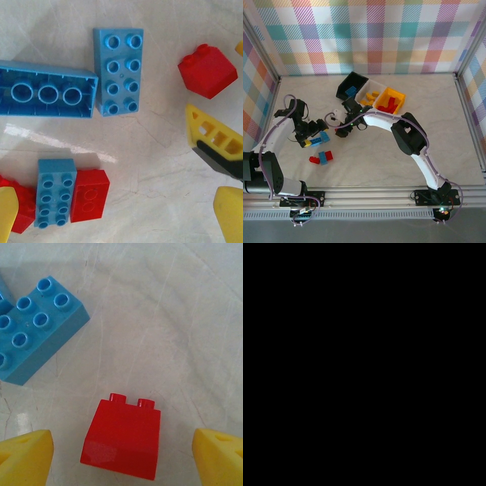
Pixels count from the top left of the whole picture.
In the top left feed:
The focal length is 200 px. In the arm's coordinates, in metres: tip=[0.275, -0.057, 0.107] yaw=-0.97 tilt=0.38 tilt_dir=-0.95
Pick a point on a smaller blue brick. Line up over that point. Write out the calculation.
Smaller blue brick: at (55, 199)
Spot straight below the gripper: (74, 120)
Offset right in the image: about -0.026 m
Offset up in the image: about -0.067 m
Image right, in the arm's axes = (cos(yaw), sin(yaw)) = (cos(-0.97), sin(-0.97)) = (0.565, -0.825)
Image up, in the arm's axes = (-sin(yaw), cos(yaw)) = (0.825, 0.565)
Move = offset right * image right + offset up * image up = -0.026 * (0.565, -0.825) + (-0.067) * (0.825, 0.565) = (-0.070, -0.016) m
Goal = tip + move = (0.275, -0.057) + (-0.070, -0.016) = (0.205, -0.073) m
Distance to move = sqrt((-0.070)^2 + (-0.016)^2) = 0.072 m
Lined up already (within 0.02 m)? 0.072 >= 0.02, so no
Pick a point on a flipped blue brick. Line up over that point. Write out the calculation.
Flipped blue brick: at (43, 96)
Spot straight below the gripper: (74, 120)
Offset right in the image: about -0.022 m
Offset up in the image: about 0.030 m
Image right, in the arm's axes = (cos(yaw), sin(yaw)) = (cos(-0.97), sin(-0.97)) = (0.565, -0.825)
Image up, in the arm's axes = (-sin(yaw), cos(yaw)) = (0.825, 0.565)
Move = offset right * image right + offset up * image up = -0.022 * (0.565, -0.825) + 0.030 * (0.825, 0.565) = (0.012, 0.035) m
Goal = tip + move = (0.275, -0.057) + (0.012, 0.035) = (0.287, -0.022) m
Distance to move = sqrt(0.012^2 + 0.035^2) = 0.037 m
Lined up already (within 0.02 m)? 0.037 >= 0.02, so no
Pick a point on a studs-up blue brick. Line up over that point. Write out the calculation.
Studs-up blue brick: at (119, 71)
Spot straight below the gripper: (74, 120)
Offset right in the image: about 0.032 m
Offset up in the image: about 0.042 m
Image right, in the arm's axes = (cos(yaw), sin(yaw)) = (cos(-0.97), sin(-0.97)) = (0.565, -0.825)
Image up, in the arm's axes = (-sin(yaw), cos(yaw)) = (0.825, 0.565)
Move = offset right * image right + offset up * image up = 0.032 * (0.565, -0.825) + 0.042 * (0.825, 0.565) = (0.053, -0.003) m
Goal = tip + move = (0.275, -0.057) + (0.053, -0.003) = (0.328, -0.060) m
Distance to move = sqrt(0.053^2 + (-0.003)^2) = 0.053 m
Lined up already (within 0.02 m)? 0.053 >= 0.02, so no
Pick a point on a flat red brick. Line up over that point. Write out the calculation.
Flat red brick: at (89, 195)
Spot straight below the gripper: (74, 120)
Offset right in the image: about 0.003 m
Offset up in the image: about -0.070 m
Image right, in the arm's axes = (cos(yaw), sin(yaw)) = (cos(-0.97), sin(-0.97)) = (0.565, -0.825)
Image up, in the arm's axes = (-sin(yaw), cos(yaw)) = (0.825, 0.565)
Move = offset right * image right + offset up * image up = 0.003 * (0.565, -0.825) + (-0.070) * (0.825, 0.565) = (-0.056, -0.042) m
Goal = tip + move = (0.275, -0.057) + (-0.056, -0.042) = (0.219, -0.099) m
Distance to move = sqrt((-0.056)^2 + (-0.042)^2) = 0.070 m
Lined up already (within 0.02 m)? 0.070 >= 0.02, so no
